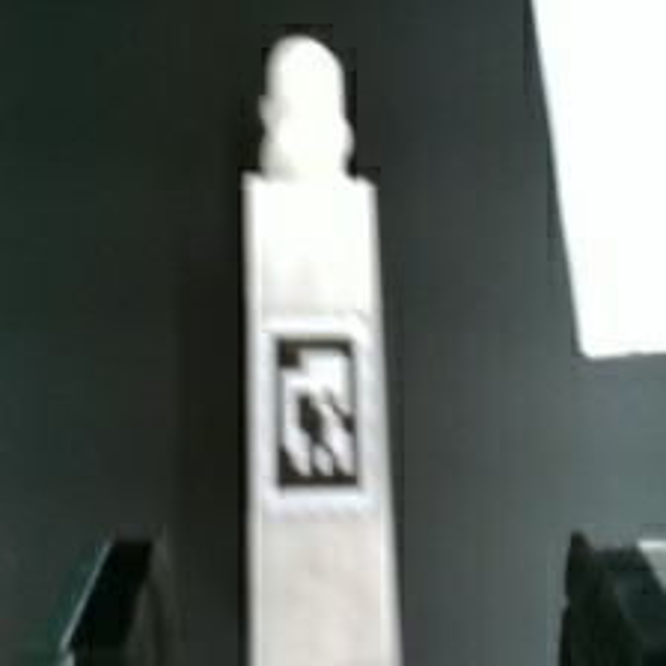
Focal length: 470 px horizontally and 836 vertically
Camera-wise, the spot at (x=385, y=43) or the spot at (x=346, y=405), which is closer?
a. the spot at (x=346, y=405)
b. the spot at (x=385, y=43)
a
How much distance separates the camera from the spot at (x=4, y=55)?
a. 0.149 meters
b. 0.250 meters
a
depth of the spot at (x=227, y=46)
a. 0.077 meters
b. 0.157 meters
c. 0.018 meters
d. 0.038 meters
b
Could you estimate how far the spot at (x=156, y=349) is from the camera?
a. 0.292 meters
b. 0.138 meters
b
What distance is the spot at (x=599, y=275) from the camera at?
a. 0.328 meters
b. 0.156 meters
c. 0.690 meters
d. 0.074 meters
b
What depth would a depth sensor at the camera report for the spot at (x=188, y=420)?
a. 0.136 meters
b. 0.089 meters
a
